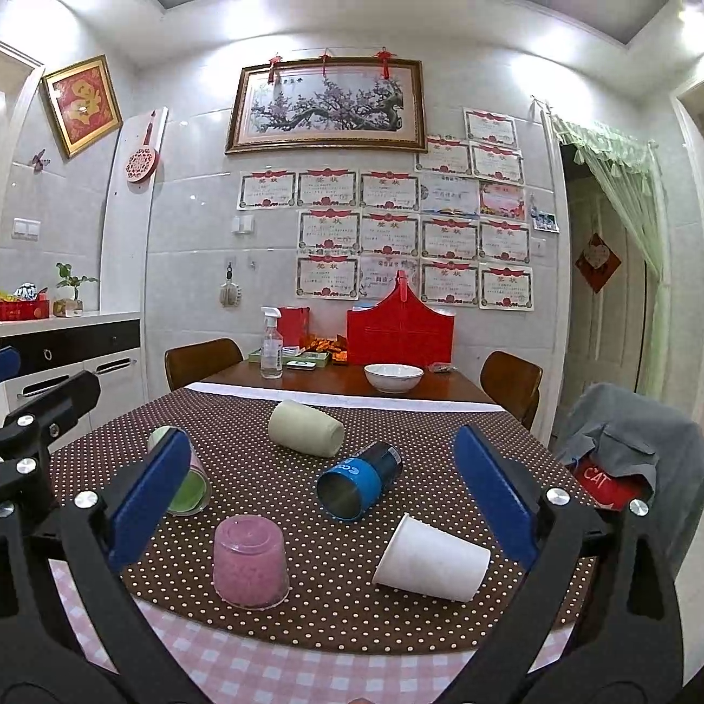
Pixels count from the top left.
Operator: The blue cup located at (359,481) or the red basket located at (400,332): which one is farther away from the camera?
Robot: the red basket
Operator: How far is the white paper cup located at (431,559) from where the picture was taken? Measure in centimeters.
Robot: roughly 21.6 centimeters
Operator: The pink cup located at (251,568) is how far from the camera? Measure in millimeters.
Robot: roughly 204 millimeters
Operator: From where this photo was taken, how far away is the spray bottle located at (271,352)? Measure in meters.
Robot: roughly 1.021 meters
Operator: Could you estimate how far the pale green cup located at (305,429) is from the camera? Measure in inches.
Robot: roughly 19.6 inches
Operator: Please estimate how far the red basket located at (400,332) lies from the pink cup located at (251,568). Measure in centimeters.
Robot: roughly 110.4 centimeters
